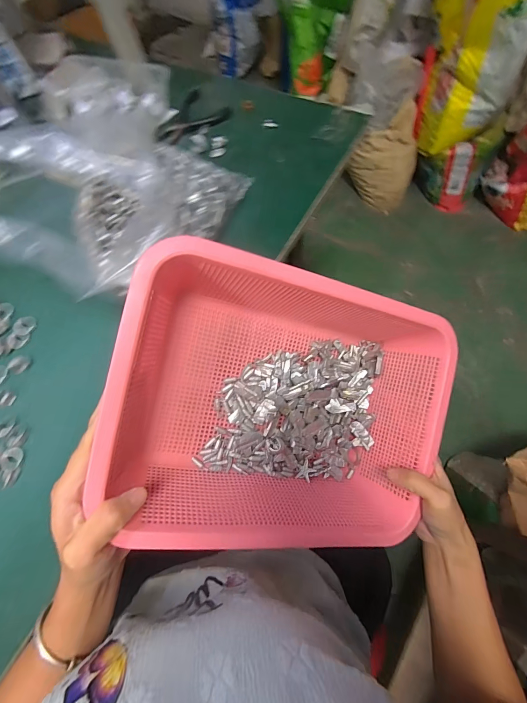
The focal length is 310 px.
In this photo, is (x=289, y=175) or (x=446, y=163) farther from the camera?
(x=446, y=163)

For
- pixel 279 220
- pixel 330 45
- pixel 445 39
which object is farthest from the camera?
pixel 330 45

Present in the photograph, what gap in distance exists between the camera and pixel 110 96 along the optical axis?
0.576 meters

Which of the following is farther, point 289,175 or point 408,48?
point 408,48

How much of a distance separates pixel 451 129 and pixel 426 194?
12.73 inches

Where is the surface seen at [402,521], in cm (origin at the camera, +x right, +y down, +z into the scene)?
(13.7, 16.8, 30.8)

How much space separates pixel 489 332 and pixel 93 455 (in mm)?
1286

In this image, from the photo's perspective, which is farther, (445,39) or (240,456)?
(445,39)

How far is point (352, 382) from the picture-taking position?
348mm

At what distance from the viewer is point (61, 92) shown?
57.0 centimetres

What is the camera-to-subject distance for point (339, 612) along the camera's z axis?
378 mm

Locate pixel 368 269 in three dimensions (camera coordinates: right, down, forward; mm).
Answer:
(436, -341, 1300)

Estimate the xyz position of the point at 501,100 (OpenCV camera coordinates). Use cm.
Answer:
(77.9, -82.3, 102.5)

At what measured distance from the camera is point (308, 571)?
0.400 meters

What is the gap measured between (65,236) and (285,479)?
36.8cm

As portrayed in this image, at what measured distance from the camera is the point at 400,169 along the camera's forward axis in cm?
126.1

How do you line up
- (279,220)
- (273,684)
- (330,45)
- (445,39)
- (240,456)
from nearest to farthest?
(273,684), (240,456), (279,220), (445,39), (330,45)

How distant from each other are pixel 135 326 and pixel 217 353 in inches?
4.30

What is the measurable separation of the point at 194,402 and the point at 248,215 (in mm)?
321

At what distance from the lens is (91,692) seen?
18.9 centimetres

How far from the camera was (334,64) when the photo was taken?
1189 millimetres

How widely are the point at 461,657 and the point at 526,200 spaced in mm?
1553

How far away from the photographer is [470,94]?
104.4cm
